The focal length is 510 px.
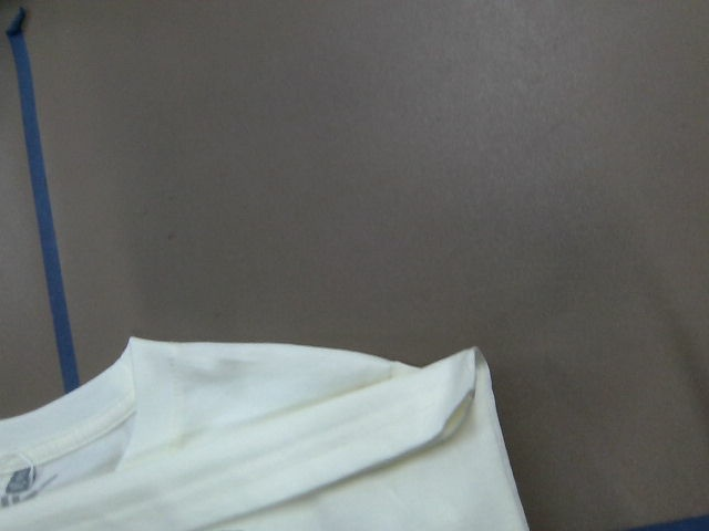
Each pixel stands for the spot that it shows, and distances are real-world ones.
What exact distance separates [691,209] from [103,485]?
0.309 meters

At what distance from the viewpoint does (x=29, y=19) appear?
0.314 metres

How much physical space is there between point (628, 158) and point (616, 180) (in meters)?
0.011

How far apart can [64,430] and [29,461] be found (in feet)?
0.089

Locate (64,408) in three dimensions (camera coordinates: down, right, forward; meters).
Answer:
(0.078, -0.155, 0.273)

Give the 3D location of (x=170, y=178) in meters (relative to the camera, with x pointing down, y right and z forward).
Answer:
(-0.047, -0.101, 0.279)

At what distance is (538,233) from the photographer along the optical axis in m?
0.234

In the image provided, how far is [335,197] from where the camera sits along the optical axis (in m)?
0.258

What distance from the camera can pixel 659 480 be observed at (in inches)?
8.29

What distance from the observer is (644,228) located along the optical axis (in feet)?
0.736

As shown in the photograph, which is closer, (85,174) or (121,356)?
(121,356)

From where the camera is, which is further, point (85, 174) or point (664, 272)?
point (85, 174)

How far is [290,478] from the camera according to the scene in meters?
0.241

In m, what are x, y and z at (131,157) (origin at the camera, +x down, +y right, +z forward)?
(-0.059, -0.126, 0.286)

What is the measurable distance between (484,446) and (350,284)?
0.311 feet

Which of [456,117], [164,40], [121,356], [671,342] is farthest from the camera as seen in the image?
[164,40]

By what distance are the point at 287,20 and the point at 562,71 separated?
5.67 inches

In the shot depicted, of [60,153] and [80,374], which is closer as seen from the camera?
[80,374]

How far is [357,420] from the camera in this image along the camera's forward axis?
9.32 inches

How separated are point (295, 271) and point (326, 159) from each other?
59 millimetres

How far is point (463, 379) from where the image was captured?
0.224m

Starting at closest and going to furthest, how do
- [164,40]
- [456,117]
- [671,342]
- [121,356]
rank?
[671,342], [456,117], [121,356], [164,40]

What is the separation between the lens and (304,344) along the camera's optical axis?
252mm
